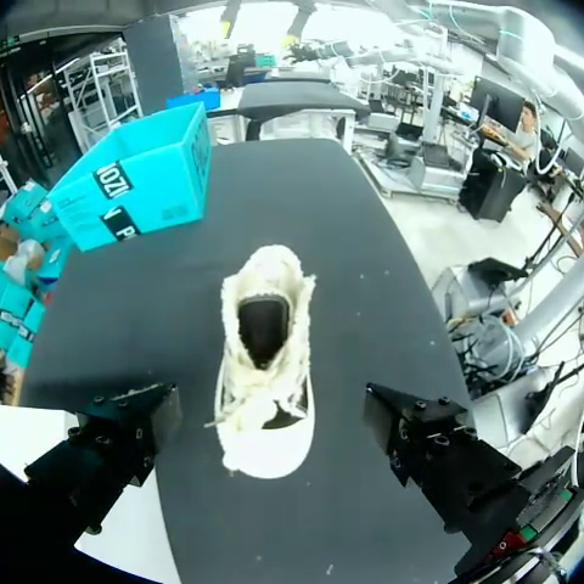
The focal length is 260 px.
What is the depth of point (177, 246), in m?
0.412
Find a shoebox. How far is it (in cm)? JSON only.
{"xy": [139, 181], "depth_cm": 35.0}
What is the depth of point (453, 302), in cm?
88.6
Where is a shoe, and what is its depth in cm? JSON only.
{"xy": [264, 398], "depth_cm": 19.4}
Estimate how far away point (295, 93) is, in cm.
126.9
